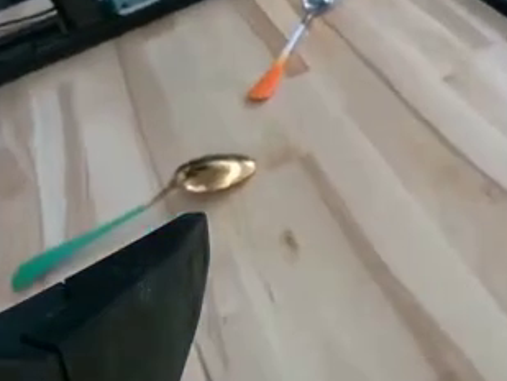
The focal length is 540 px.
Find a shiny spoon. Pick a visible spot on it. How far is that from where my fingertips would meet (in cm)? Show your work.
Where the fingertips would meet: at (384, 242), depth ~ 10.9 cm
Shiny spoon: at (215, 171), depth ~ 42.9 cm
Forward = object depth - fingertip depth = 42.9 - 10.9 = 32.0 cm
Right of the fingertips ~ -10.4 cm
Down from the fingertips ~ -0.2 cm
Straight-line distance = sqrt(forward**2 + right**2 + down**2) = sqrt(32.0**2 + (-10.4)**2 + (-0.2)**2) = 33.6 cm
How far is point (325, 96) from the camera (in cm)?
47.8
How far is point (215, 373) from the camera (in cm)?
32.6
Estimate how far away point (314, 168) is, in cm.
42.3
